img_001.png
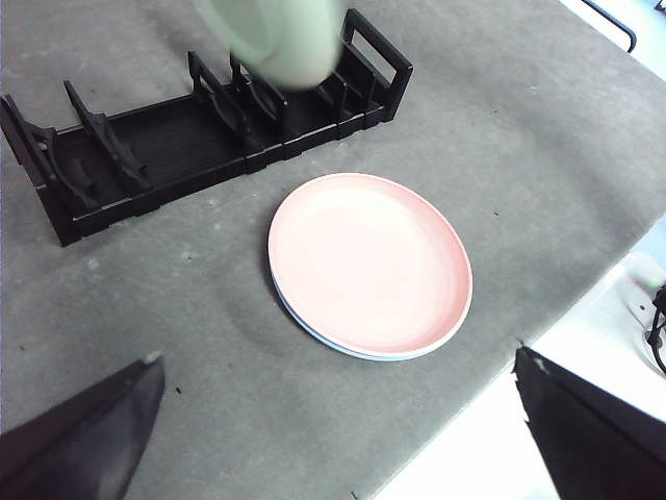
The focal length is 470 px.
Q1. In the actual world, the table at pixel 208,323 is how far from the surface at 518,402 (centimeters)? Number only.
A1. 29.0

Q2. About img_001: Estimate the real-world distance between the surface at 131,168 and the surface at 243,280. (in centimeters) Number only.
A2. 15.5

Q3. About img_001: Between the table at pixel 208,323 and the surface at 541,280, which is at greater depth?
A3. surface at 541,280

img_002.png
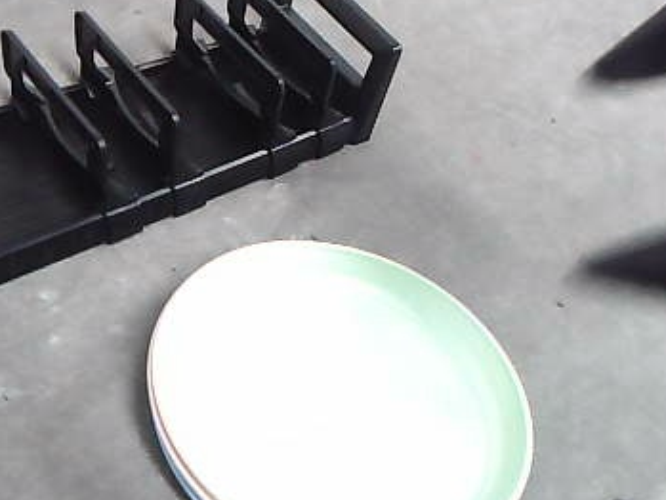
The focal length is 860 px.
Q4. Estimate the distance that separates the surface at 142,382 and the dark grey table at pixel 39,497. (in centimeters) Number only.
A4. 8.2

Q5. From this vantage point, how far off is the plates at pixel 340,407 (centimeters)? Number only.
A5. 47.4

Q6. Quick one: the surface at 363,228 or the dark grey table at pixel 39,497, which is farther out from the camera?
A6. surface at 363,228

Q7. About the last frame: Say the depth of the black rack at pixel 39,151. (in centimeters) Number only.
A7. 53.9

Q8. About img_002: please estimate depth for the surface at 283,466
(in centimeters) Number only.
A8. 44.1

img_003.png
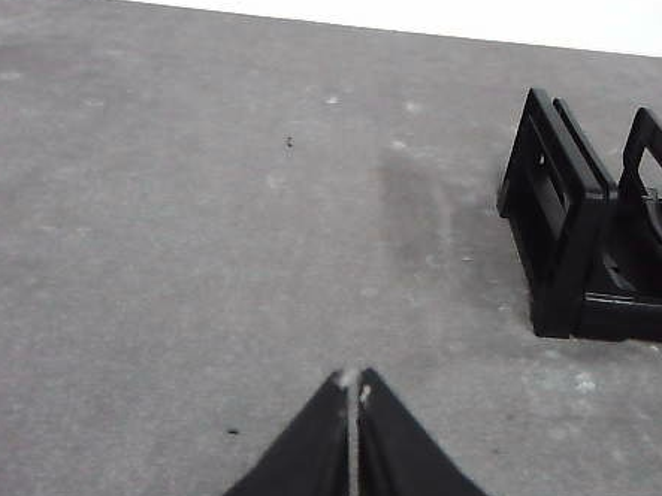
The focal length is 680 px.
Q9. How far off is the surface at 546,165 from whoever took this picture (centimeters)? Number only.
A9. 35.7

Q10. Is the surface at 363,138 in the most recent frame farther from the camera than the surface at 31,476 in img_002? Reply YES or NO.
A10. YES

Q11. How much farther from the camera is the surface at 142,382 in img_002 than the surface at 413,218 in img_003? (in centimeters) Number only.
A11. 6.1

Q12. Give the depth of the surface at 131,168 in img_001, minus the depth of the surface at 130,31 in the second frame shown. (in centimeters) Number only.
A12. -19.5

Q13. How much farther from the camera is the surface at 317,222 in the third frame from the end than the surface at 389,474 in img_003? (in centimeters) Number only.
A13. 39.7

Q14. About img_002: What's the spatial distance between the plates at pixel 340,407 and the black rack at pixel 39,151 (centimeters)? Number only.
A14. 24.8

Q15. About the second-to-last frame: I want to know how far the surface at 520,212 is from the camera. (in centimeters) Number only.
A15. 62.6

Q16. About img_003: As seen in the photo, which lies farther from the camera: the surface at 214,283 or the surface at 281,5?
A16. surface at 281,5

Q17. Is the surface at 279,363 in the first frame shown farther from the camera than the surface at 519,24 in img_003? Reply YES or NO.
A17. NO

